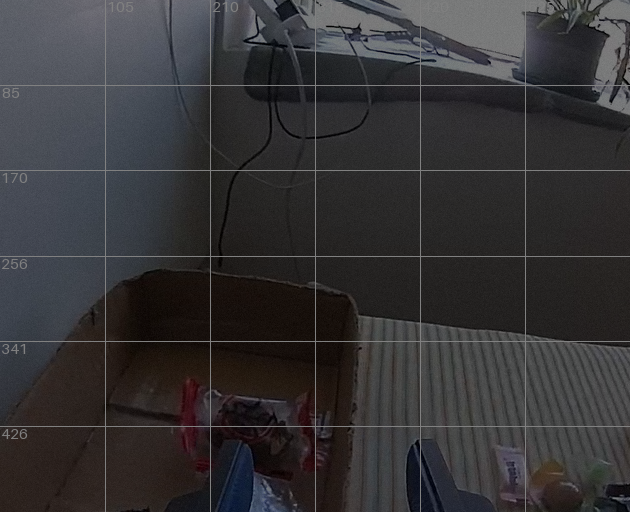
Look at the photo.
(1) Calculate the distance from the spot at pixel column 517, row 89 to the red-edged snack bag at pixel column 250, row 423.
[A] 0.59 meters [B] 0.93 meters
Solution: A
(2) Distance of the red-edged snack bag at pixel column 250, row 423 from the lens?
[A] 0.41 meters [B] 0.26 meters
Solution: B
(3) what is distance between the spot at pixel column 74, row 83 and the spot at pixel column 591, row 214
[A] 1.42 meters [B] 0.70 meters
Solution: B
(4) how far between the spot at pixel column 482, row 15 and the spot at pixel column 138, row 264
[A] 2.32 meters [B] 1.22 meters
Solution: B
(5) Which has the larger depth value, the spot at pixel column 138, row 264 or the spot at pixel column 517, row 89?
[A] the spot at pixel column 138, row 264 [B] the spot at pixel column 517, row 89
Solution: B
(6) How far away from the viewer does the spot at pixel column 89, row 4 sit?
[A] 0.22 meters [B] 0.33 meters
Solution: B
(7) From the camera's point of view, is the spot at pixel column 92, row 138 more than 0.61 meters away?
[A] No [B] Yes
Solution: A
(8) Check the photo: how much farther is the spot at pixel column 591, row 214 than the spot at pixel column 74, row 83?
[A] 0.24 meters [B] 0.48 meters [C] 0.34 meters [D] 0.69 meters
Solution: C
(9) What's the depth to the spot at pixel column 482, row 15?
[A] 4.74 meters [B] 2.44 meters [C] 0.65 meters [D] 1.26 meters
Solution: D
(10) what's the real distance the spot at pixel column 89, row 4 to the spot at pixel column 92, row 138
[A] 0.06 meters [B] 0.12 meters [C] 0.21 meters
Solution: B
